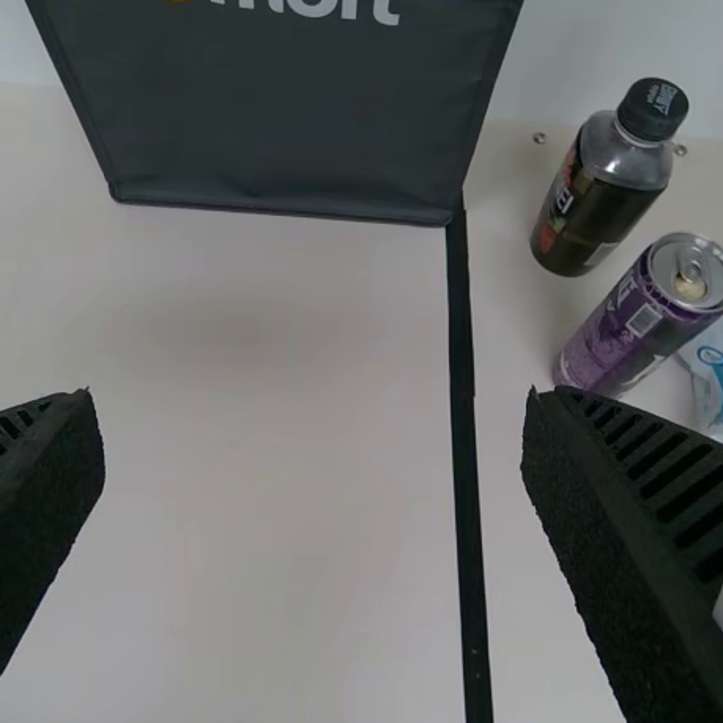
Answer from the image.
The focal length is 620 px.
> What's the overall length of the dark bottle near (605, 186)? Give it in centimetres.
Around 16.5 cm long.
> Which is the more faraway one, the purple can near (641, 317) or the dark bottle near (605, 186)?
My answer is the dark bottle.
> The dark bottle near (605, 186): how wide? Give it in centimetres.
My estimate is 7.1 cm.
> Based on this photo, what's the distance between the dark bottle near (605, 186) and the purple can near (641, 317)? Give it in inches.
I get 4.5 in.
